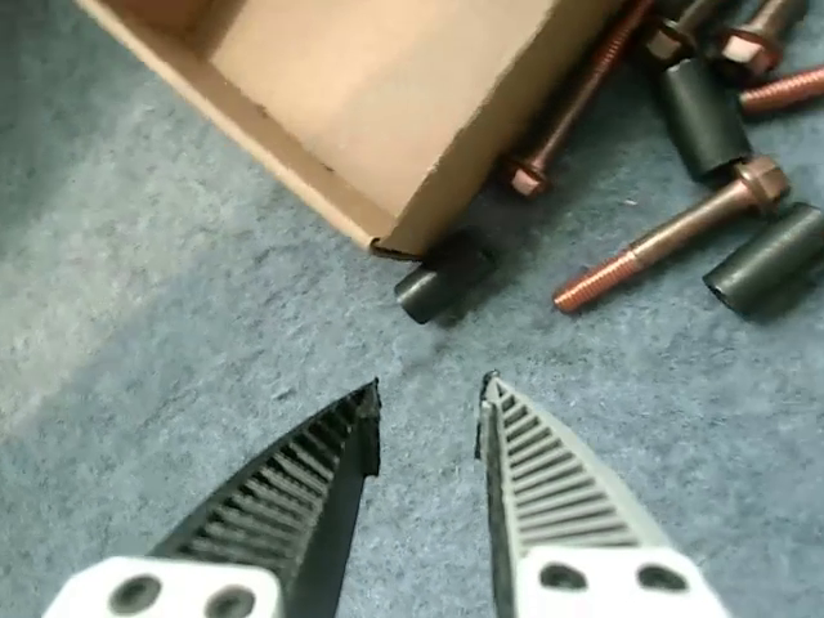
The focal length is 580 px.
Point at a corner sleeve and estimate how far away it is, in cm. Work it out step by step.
Position in the image: (444, 277)
Edges: (406, 311), (482, 243)
Span in the image = √((482 - 406)² + (311 - 243)²) = 102 px
Physical span ≈ 3.5 cm
Distance = focal length · physical span / span in the image = 580 · 3.5 / 102 = 19.9 cm
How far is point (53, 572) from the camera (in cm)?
29.1
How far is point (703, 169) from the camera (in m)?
0.173
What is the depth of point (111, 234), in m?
0.271
